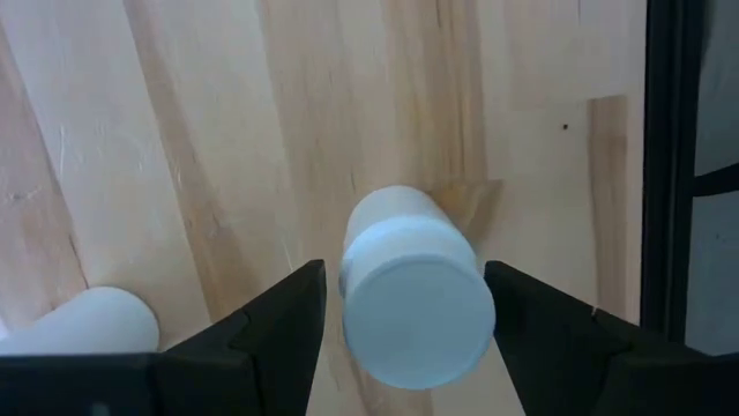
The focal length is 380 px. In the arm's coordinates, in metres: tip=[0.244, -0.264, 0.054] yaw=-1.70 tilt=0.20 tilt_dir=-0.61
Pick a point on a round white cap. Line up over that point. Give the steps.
Round white cap: pixel (410, 290)
Going straight down, the gripper lands at: (407, 277)
Offset right in the picture ≈ -0.002 m
Offset up in the picture ≈ 0.002 m
Picture right, in the arm's axes = (cos(yaw), sin(yaw)) = (cos(-1.70), sin(-1.70)) = (-0.129, -0.992)
Picture up, in the arm's axes = (-sin(yaw), cos(yaw)) = (0.992, -0.129)
Move = offset right * picture right + offset up * picture up = -0.002 * (-0.129, -0.992) + 0.002 * (0.992, -0.129) = (0.002, 0.002) m
Goal = tip + move = (0.244, -0.264) + (0.002, 0.002) = (0.246, -0.262) m
Length of the move = sqrt(0.002^2 + 0.002^2) = 0.003 m
Lined up already (within 0.02 m)? 0.003 < 0.02, so yes
